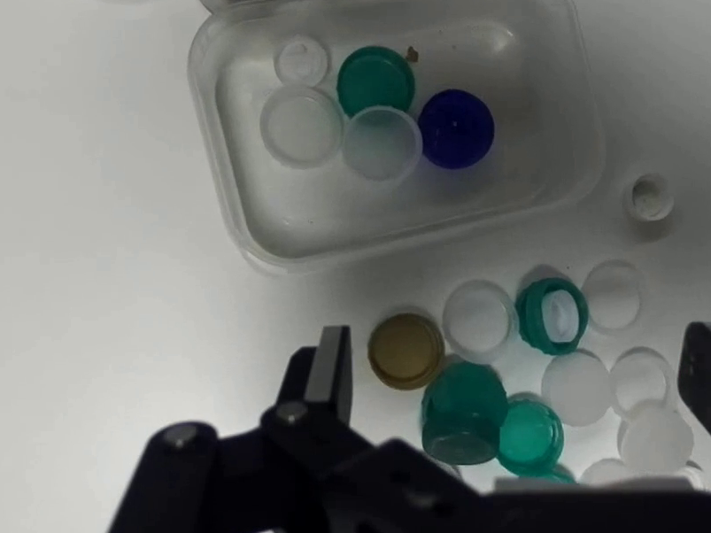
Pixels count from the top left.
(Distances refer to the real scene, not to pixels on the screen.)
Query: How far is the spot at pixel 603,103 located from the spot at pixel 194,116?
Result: 225 mm
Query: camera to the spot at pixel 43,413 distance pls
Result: 300 mm
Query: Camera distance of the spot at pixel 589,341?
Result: 334 mm
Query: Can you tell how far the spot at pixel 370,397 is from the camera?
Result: 318 mm
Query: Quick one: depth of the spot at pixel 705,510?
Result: 80 mm
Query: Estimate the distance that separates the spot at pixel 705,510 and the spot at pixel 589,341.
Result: 268 mm
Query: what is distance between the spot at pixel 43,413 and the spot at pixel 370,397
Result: 157 mm
